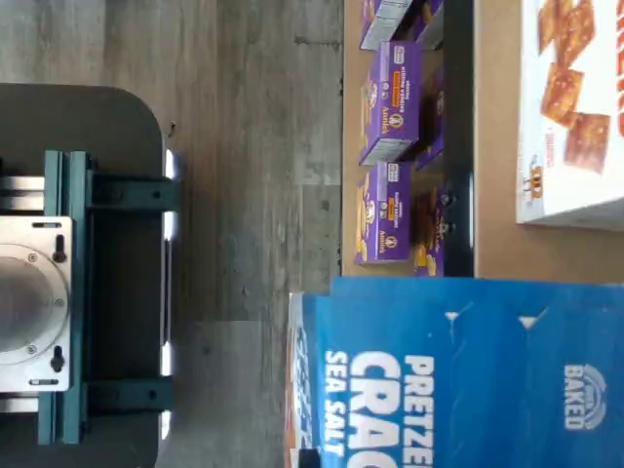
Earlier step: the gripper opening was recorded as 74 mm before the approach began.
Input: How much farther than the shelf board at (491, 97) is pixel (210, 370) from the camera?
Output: Roughly 671 mm farther from the camera.
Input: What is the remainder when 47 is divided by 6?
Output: 5
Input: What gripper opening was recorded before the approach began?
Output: 74 mm
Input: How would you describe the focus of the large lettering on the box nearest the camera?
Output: Slightly soft but legible
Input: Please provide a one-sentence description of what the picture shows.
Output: The picture shows a blue box of sea salt pretzel crackers close to the camera, with small purple boxes and a white box showing crackers on brown surfaces beyond it, and a dark platform with a metal fixture to the left above a wood-look floor.
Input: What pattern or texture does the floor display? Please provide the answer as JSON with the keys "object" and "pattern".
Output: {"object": "floor", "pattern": "wood grain"}
